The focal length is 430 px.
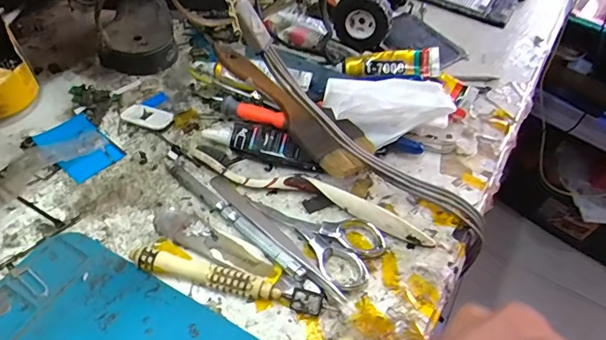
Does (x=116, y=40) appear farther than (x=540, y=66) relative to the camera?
No

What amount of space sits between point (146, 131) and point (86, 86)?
0.263 ft

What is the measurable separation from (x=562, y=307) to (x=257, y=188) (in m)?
1.228

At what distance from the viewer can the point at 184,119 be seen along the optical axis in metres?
0.356

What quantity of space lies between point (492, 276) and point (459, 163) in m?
1.026

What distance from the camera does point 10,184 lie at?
297mm

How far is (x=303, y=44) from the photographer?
0.423m

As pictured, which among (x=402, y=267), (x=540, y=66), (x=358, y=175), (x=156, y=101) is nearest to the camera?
(x=402, y=267)

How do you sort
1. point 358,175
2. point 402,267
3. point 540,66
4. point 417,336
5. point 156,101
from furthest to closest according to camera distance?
point 540,66
point 156,101
point 358,175
point 402,267
point 417,336

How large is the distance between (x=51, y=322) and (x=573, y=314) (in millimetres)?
1331

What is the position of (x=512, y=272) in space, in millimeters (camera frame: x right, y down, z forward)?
(597, 294, 1238)

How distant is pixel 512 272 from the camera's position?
1.243 m

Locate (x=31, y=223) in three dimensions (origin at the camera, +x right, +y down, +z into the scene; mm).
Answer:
(-177, 35, 283)

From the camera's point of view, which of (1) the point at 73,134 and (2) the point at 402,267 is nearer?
(2) the point at 402,267

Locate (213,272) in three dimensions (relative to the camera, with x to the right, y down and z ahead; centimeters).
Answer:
(-5.3, 6.0, 25.6)

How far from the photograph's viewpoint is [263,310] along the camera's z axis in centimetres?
25.5

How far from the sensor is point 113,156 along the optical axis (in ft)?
1.057

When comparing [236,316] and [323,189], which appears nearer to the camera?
[236,316]

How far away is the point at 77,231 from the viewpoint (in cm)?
28.2

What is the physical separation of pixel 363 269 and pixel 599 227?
110.7 centimetres

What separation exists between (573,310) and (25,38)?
1.373 meters

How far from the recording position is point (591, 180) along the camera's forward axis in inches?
46.46

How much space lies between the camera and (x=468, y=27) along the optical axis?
0.477m
